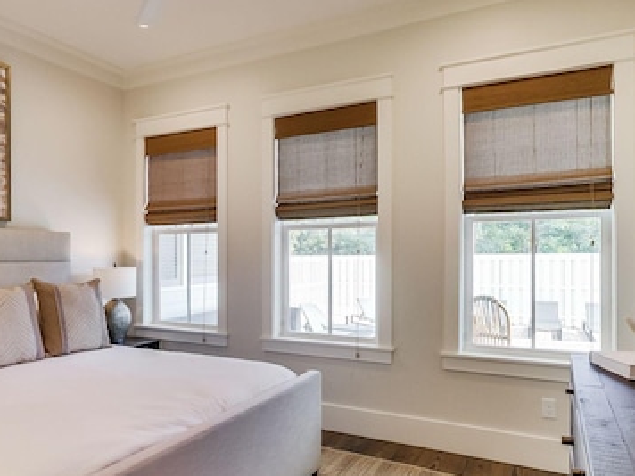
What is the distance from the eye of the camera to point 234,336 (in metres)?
4.11

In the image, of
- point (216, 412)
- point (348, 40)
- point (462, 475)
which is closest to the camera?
point (216, 412)

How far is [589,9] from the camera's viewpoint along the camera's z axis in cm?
334

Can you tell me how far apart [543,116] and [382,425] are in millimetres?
2168

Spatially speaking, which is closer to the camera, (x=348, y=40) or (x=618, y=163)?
(x=618, y=163)

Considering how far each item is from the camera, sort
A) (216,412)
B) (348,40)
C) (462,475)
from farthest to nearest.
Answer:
1. (348,40)
2. (462,475)
3. (216,412)

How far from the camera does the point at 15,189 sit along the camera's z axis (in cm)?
355

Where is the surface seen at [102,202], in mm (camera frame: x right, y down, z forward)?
(-1877, -313, 4349)

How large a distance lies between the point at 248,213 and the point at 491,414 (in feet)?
7.02

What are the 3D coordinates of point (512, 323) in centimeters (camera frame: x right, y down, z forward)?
(116, 54, 350)

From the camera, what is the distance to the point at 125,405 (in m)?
2.03

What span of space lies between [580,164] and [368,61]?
146 centimetres

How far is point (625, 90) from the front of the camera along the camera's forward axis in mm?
3246

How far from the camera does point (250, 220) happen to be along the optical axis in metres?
4.08

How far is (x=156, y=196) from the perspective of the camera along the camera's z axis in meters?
4.47

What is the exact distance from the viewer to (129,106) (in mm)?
4599

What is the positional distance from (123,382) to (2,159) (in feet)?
6.79

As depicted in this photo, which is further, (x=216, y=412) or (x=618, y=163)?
(x=618, y=163)

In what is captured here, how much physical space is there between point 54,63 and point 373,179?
2.62 metres

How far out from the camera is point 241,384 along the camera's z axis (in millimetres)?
2511

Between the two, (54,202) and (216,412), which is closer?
(216,412)

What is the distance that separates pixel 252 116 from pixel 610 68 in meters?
2.24

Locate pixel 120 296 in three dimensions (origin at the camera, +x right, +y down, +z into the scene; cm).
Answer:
(-159, 47, 400)
